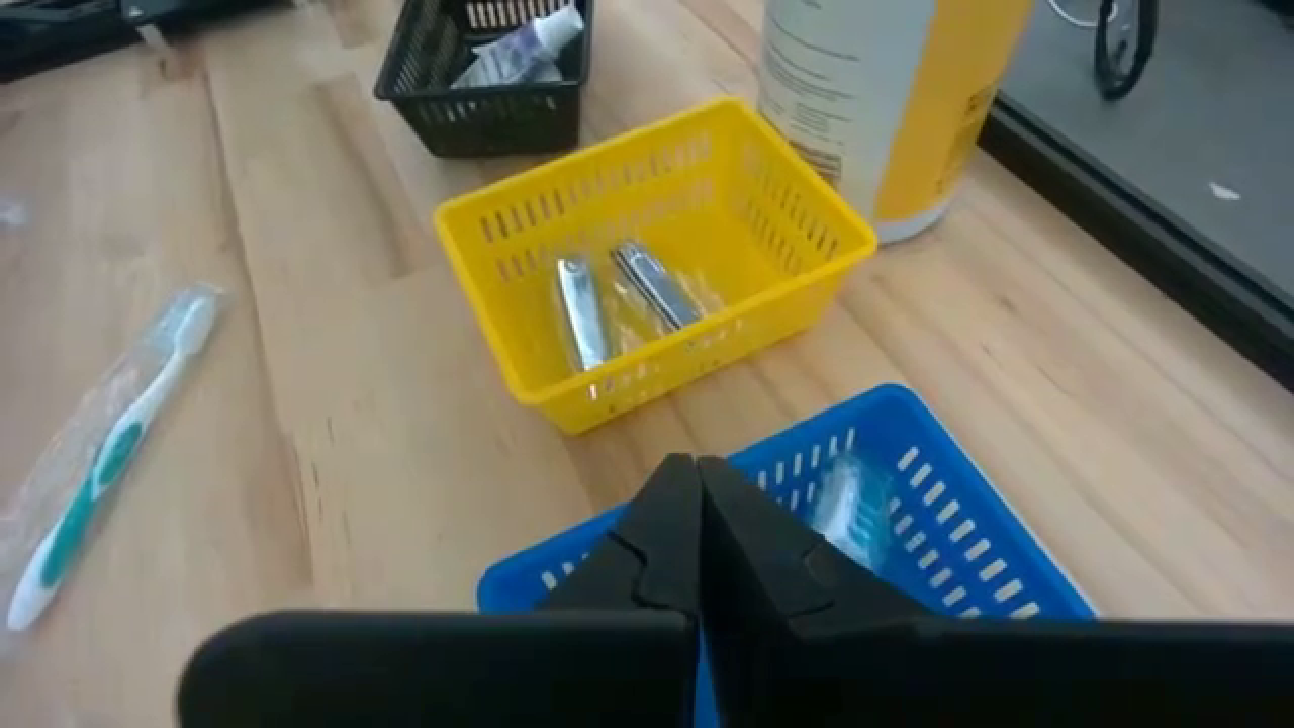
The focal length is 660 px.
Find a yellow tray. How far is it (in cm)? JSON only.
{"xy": [698, 185], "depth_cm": 33.2}
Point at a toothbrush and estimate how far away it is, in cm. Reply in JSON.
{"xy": [65, 538], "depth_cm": 26.5}
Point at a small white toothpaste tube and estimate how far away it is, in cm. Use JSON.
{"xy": [522, 51], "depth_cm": 37.1}
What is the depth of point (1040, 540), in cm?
24.5
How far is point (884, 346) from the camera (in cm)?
29.7
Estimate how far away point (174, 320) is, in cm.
32.0
